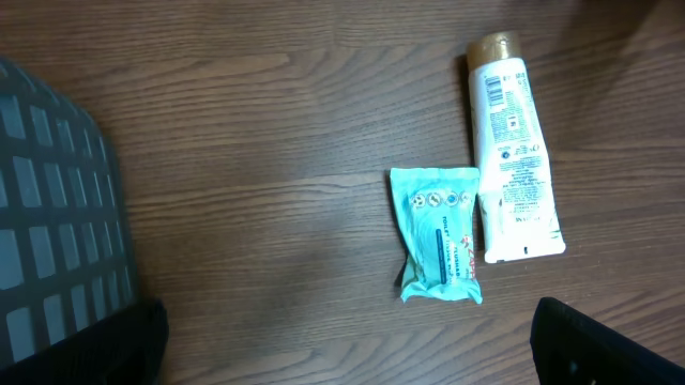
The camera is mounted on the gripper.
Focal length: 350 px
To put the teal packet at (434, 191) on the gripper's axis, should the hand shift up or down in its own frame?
Down.
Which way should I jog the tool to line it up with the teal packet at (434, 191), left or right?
Right.
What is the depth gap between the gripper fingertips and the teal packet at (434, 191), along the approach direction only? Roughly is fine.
22 centimeters.
